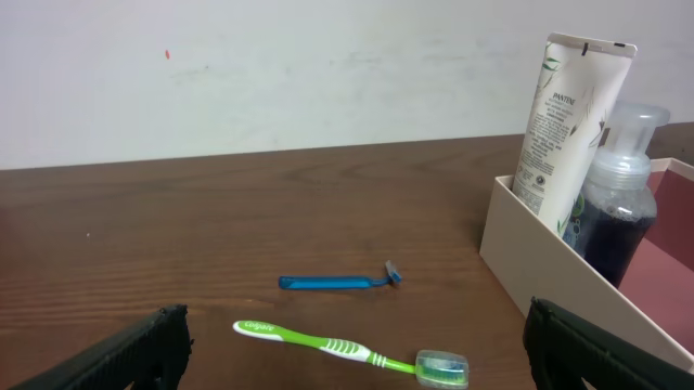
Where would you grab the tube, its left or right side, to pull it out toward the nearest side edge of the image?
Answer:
Right.
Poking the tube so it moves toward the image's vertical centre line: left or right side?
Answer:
Right.
